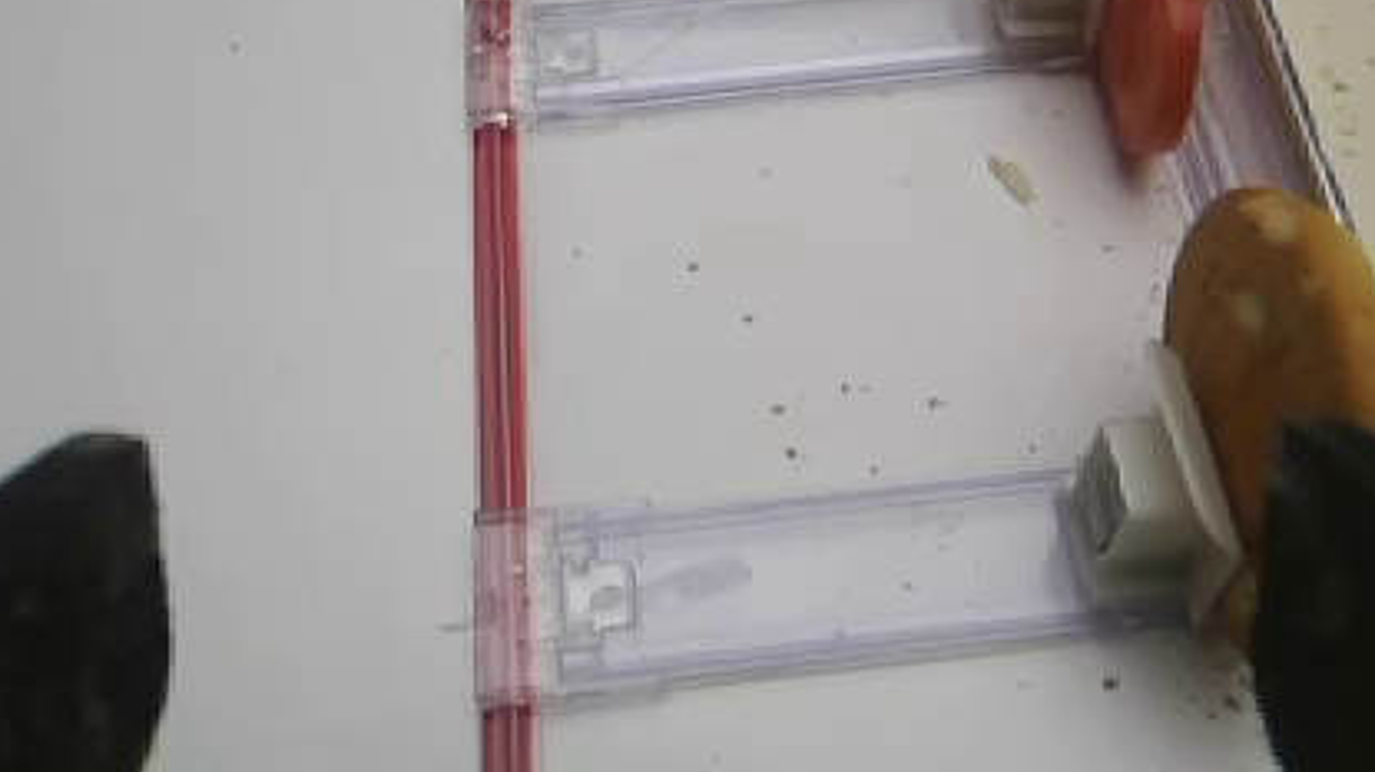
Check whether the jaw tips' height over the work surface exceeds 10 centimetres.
yes
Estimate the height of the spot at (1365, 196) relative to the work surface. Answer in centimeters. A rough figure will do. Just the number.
0
